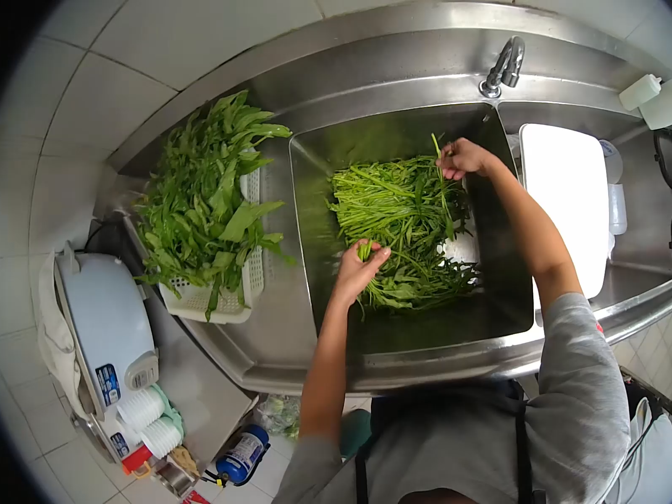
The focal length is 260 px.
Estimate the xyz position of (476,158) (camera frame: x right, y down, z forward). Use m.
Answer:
(0.229, -0.159, 0.362)

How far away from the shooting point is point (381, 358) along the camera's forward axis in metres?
0.449

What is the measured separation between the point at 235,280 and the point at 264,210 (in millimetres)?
122

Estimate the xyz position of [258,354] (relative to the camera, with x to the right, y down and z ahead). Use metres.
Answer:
(-0.180, 0.229, 0.536)

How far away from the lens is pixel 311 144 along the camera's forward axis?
656mm

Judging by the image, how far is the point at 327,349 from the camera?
37.3 centimetres

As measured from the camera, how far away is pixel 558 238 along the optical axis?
24.4 centimetres

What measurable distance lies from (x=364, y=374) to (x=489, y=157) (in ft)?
1.493

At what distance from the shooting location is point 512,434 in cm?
15.0

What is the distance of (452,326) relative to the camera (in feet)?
2.185

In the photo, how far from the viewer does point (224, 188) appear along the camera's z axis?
1.090ft

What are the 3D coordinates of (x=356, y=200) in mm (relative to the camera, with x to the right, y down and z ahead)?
(56, -143, 708)

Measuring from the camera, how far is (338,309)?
39.7 cm

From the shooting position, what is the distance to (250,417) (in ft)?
3.879

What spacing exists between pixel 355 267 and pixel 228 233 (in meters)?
0.205

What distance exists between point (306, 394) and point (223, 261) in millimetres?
234
